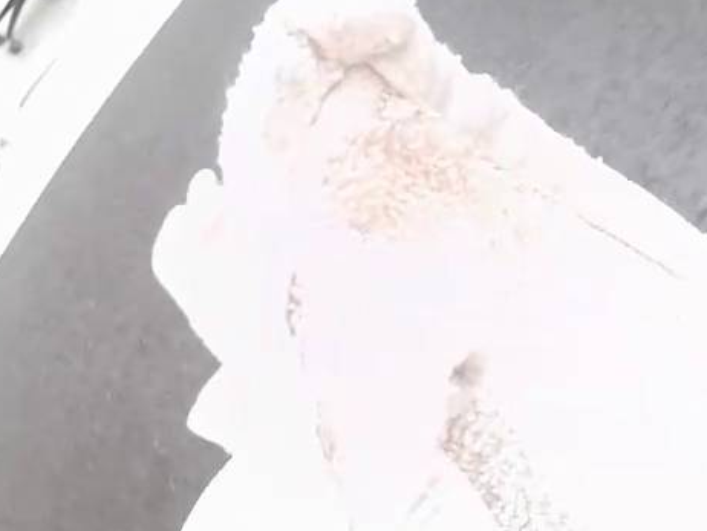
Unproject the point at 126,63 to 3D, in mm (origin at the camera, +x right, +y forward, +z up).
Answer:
(-163, 579, 147)

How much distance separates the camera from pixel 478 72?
1.140 feet

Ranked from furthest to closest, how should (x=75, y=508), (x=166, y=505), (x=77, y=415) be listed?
(x=77, y=415) → (x=75, y=508) → (x=166, y=505)

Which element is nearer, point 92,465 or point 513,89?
point 513,89

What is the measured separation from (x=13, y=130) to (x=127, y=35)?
0.149 m

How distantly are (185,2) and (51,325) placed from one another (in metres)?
0.255

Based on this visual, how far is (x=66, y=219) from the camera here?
50.8 centimetres

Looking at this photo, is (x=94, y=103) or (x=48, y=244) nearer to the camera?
(x=48, y=244)

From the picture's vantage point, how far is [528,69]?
1.082ft

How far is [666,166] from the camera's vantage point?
0.267 metres

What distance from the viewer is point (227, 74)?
47.3 cm

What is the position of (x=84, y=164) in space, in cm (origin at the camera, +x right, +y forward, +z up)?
(-17.6, 53.2, 6.8)

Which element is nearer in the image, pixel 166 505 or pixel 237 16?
pixel 166 505

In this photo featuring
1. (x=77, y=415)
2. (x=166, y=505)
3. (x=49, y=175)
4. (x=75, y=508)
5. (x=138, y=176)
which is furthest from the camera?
(x=49, y=175)

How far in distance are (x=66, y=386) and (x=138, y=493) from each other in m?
0.100

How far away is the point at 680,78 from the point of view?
28.1 cm

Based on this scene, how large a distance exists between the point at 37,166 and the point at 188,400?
1.037 ft

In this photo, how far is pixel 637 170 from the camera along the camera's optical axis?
27.4cm

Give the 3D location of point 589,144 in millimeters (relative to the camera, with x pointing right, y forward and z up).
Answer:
(85, 291, 44)

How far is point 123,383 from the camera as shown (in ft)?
1.265

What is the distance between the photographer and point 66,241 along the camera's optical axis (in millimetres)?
492

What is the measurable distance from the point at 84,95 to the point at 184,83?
0.139 meters

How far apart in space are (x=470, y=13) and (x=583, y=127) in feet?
0.339
